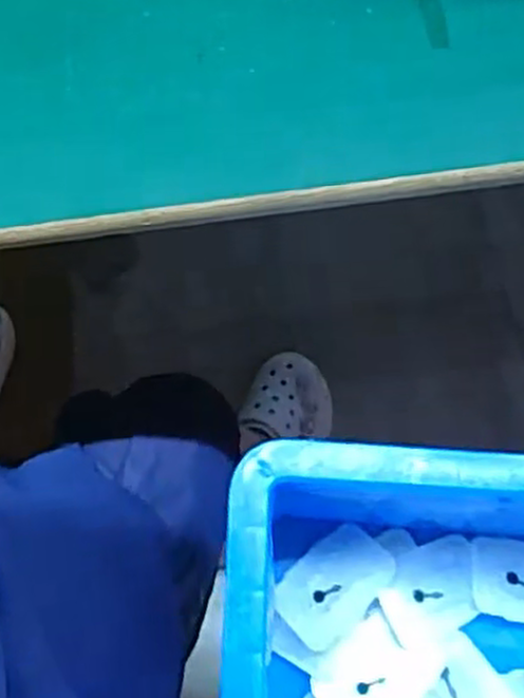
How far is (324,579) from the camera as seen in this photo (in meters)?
0.488

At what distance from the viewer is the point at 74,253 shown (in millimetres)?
1071

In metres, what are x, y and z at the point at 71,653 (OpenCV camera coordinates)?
(-0.104, 0.157, 0.437)

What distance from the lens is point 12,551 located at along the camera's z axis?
45.7 centimetres

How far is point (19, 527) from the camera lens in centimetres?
46.7

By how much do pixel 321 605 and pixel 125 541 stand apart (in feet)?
0.392

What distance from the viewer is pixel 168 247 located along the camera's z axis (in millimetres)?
1090

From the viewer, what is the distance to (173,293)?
109.2cm

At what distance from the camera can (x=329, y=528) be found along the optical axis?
506 mm

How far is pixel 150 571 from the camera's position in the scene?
0.485 meters

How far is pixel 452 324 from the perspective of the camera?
108.7cm

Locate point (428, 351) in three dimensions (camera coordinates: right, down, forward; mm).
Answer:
(221, -7, 1087)

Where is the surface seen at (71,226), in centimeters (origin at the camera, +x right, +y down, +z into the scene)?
(-7.7, -5.0, 29.9)

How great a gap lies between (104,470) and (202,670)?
0.512 meters
